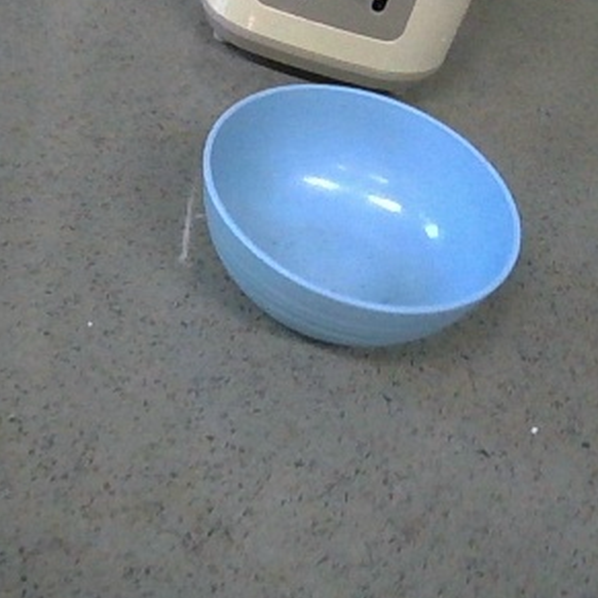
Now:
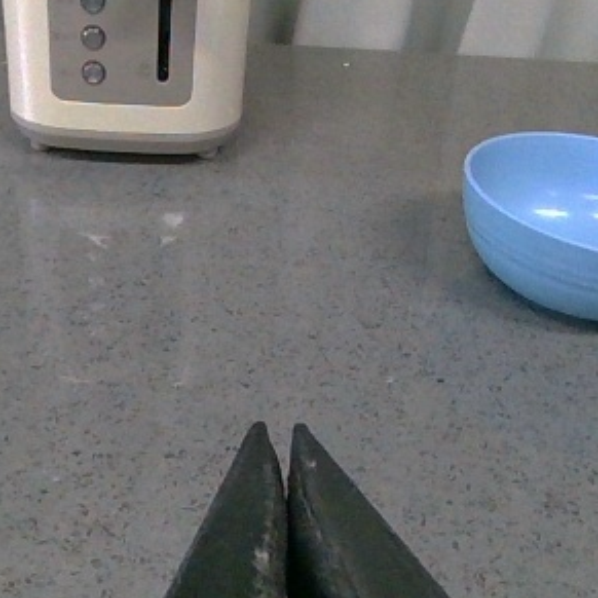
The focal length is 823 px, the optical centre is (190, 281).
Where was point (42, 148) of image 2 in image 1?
[222, 42]
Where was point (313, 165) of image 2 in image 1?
[507, 130]
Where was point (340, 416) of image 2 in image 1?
[477, 464]
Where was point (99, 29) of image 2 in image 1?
out of view
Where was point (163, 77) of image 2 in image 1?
[378, 7]
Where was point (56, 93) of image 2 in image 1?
out of view
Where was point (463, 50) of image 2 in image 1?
out of view
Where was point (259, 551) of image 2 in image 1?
on the gripper
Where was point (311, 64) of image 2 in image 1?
out of view
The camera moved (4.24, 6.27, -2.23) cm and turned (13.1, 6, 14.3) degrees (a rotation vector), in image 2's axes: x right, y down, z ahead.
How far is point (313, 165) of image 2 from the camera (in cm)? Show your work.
In image 1: (507, 130)
Lens distortion: small
Corrected for the turn = (507, 130) rotated by (-13.1, -6, -14.3) degrees = (384, 261)
Disparity in y = 261 - 165 = 96 px
Pixels from centre = 261 - 281 = -20 px
Depth = (focal length * move down - pixels from centre * move ahead) / disparity = (823 * 6.27 - (-20) * (-2.23)) / 96 = (5160.21 - 44.6) / 96 = 5115.61 / 96 = 53.3 cm
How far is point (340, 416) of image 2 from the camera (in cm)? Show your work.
In image 1: (477, 464)
Lens distortion: small
Corrected for the turn = (477, 464) rotated by (-13.1, -6, -14.3) degrees = (461, 592)
Disparity in y = 592 - 416 = 176 px
Pixels from centre = 592 - 281 = 311 px
Depth = (focal length * move down - pixels from centre * move ahead) / disparity = (823 * 6.27 - 311 * (-2.23)) / 176 = (5160.21 - (-693.53)) / 176 = 5853.74 / 176 = 33.3 cm
